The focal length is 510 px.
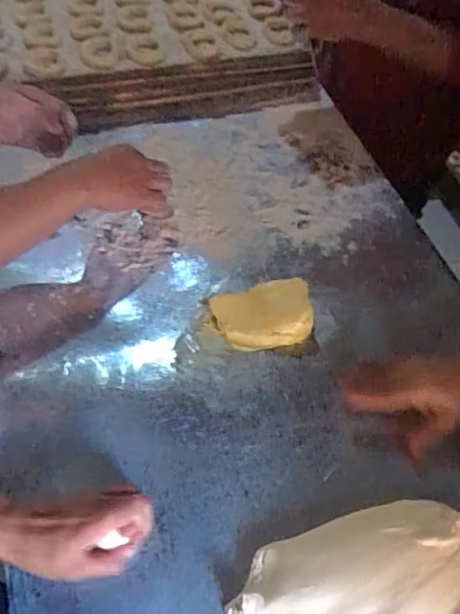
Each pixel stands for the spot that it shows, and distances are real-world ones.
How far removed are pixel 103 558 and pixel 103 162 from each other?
522 millimetres

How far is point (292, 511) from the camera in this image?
1.697 ft

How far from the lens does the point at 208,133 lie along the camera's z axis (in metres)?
0.913

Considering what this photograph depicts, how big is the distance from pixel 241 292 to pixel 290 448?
0.721 feet

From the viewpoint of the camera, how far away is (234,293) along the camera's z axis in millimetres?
683

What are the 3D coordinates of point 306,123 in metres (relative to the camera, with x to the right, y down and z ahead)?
(0.143, -0.329, 0.969)

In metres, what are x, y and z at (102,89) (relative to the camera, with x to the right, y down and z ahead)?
(-0.223, -0.383, 0.993)

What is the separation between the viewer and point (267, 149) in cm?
90.3

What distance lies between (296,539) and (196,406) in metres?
0.188

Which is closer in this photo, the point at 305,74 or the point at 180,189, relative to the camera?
the point at 180,189

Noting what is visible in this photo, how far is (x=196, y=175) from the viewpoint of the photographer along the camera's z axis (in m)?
0.859

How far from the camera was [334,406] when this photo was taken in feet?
1.906

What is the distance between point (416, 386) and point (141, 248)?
420 millimetres

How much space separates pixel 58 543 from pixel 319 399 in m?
0.309

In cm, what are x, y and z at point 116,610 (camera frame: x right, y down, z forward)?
(-10.5, 28.2, 45.9)

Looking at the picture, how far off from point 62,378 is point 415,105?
0.924 m

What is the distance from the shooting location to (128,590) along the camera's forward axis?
18.48 inches

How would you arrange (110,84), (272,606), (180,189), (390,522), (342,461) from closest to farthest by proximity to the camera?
(272,606)
(390,522)
(342,461)
(180,189)
(110,84)

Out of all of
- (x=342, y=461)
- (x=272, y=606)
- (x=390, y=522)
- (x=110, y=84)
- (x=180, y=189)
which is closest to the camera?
(x=272, y=606)

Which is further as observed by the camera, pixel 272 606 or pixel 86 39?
pixel 86 39

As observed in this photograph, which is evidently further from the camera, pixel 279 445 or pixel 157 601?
pixel 279 445

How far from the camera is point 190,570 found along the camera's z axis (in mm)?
479

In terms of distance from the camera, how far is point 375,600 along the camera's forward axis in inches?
17.12
